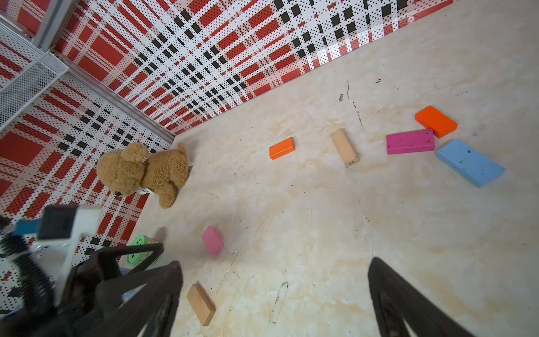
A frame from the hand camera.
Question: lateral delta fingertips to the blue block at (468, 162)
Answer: Right: 25.2cm.

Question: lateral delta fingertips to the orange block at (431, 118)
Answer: Right: 24.7cm.

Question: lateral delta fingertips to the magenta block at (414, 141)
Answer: Right: 21.7cm.

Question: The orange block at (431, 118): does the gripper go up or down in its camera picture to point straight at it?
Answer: Up.

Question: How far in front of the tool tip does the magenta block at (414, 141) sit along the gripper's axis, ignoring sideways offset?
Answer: 21.4cm.

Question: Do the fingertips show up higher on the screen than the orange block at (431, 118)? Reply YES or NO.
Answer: NO.

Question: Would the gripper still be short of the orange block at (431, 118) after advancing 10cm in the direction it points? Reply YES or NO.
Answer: YES.

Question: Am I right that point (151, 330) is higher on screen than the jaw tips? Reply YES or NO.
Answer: NO.

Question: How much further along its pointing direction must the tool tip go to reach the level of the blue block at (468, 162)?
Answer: 15.7cm.

